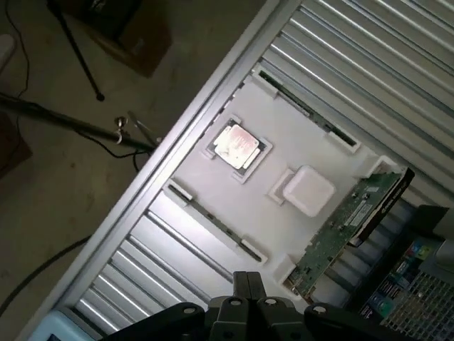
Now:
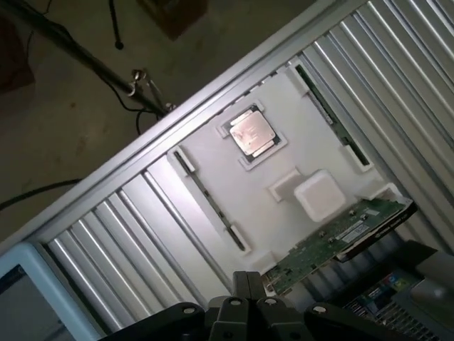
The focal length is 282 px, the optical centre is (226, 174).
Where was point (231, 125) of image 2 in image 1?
[215, 144]
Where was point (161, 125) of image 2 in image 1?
[151, 163]
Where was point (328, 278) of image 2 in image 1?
[353, 265]
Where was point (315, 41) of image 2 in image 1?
[271, 43]
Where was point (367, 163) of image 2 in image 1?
[354, 143]
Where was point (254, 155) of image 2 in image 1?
[245, 166]
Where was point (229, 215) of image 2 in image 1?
[238, 230]
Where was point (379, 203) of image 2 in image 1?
[377, 178]
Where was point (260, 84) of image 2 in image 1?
[232, 98]
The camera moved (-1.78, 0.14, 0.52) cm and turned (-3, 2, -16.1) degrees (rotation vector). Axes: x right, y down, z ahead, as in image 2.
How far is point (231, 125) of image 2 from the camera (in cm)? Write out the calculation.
In image 1: (215, 144)
Lens distortion: small
Corrected for the turn = (215, 144) rotated by (3, -2, 16.1) degrees = (216, 126)
Parallax in x = 216 - 231 = -15 px
Pixels from centre = 216 - 226 = -10 px
Depth = (focal length × move right - pixels from centre × move ahead) / parallax = (282 × (-1.78) - (-10) × 0.52) / (-15) = (-501.96 - (-5.2)) / (-15) = -496.76 / (-15) = 33.1 cm
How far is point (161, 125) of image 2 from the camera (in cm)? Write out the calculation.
In image 1: (151, 163)
Lens distortion: small
Corrected for the turn = (151, 163) rotated by (3, -2, 16.1) degrees = (148, 126)
Parallax in x = 148 - 161 = -13 px
Pixels from centre = 148 - 226 = -78 px
Depth = (focal length × move right - pixels from centre × move ahead) / parallax = (282 × (-1.78) - (-78) × 0.52) / (-13) = (-501.96 - (-40.56)) / (-13) = -461.4 / (-13) = 35.5 cm
